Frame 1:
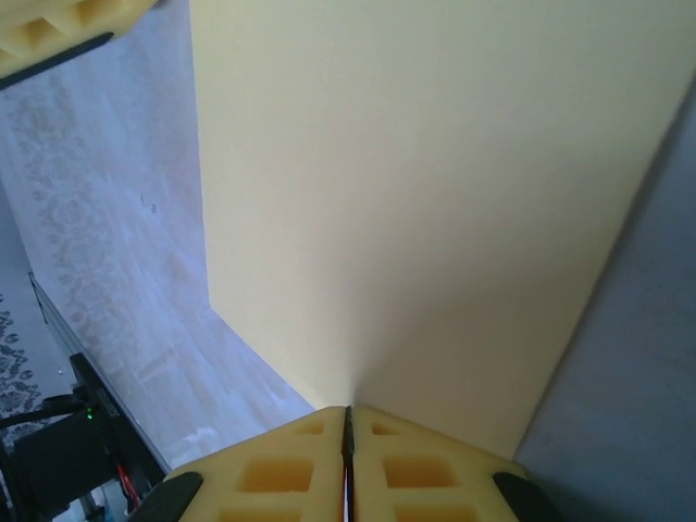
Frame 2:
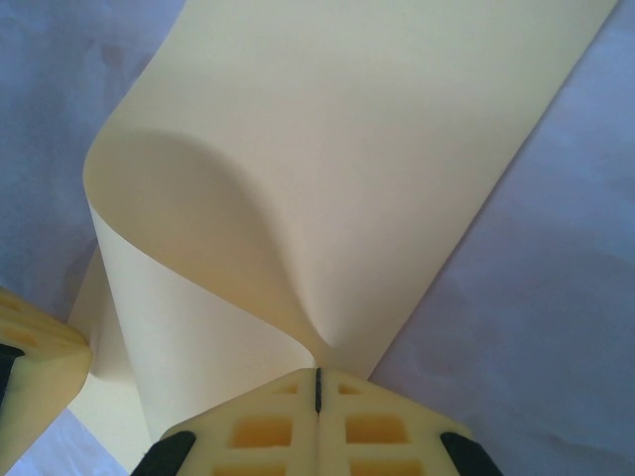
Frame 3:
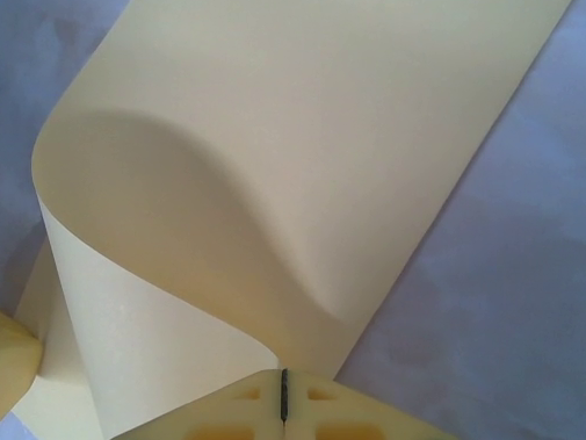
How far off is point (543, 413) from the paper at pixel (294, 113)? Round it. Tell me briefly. Approximately 8 cm.
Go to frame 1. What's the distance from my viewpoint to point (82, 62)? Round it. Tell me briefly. I'd estimate 16 cm.
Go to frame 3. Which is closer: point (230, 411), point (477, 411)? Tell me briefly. Point (230, 411) is in front.
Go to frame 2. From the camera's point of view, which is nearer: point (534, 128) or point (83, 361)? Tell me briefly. Point (534, 128) is closer.
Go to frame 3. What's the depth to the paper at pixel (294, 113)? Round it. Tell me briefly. It's roughly 11 cm from the lens.
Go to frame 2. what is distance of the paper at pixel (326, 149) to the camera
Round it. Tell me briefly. 10 cm or so.
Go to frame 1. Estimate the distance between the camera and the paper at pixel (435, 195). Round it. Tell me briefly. That's 6 cm.
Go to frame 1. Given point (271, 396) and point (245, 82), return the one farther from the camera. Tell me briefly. Point (271, 396) is further.
